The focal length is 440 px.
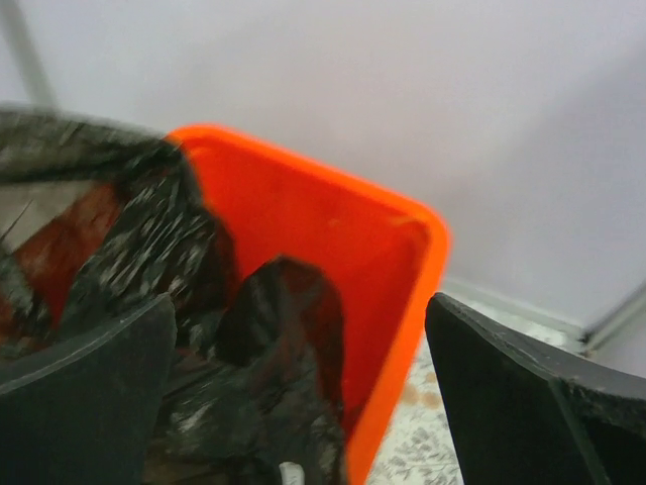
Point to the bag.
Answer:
(142, 254)

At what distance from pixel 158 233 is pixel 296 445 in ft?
0.498

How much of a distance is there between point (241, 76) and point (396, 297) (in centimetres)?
47.9

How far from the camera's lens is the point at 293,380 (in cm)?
23.7

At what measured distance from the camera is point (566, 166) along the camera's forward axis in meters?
0.632

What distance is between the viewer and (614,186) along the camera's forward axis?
629 millimetres

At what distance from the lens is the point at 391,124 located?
0.680m

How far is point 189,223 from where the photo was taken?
11.10 inches

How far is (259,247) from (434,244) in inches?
8.34

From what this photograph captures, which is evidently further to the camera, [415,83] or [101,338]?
[415,83]

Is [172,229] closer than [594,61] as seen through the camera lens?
Yes

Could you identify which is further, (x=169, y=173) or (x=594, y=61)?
(x=594, y=61)

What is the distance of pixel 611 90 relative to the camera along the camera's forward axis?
1.806 feet

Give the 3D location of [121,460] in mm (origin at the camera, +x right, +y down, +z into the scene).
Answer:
(-49, 52, 101)

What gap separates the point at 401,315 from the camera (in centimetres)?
35.8

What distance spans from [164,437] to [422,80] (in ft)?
1.871

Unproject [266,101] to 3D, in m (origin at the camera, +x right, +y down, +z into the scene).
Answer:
(-0.094, -0.235, 0.727)

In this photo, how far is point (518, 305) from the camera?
0.839 metres
